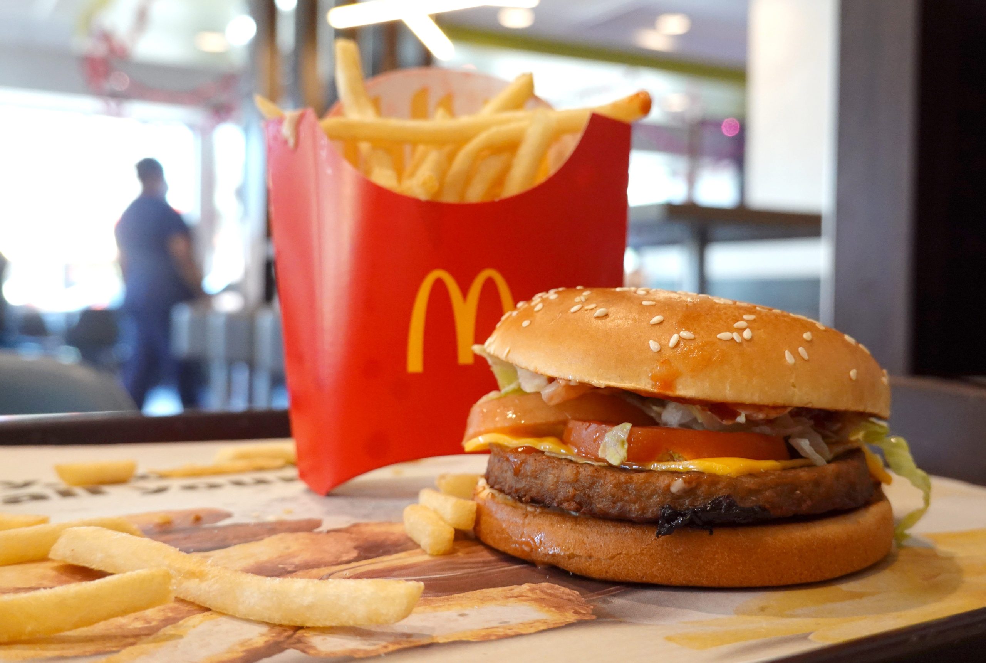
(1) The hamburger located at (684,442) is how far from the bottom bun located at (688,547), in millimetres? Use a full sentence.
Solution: The 3D distance between the bottom bun located at (688,547) and the hamburger located at (684,442) comes to 26 mm.
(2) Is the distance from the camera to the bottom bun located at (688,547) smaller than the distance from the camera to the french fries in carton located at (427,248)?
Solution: yes
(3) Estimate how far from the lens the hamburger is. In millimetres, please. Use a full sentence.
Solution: The range from the camera to the hamburger is 340 mm.
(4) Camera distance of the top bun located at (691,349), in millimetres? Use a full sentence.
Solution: The distance between the lens and the top bun located at (691,349) is 337 mm.
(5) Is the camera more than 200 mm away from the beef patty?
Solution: yes
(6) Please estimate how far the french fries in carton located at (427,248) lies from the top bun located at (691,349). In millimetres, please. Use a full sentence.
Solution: A string stretched from the french fries in carton located at (427,248) to the top bun located at (691,349) would measure 107 mm.
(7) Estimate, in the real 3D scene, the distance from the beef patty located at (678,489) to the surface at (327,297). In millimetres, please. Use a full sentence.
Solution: The segment joining the beef patty located at (678,489) and the surface at (327,297) has a length of 135 mm.
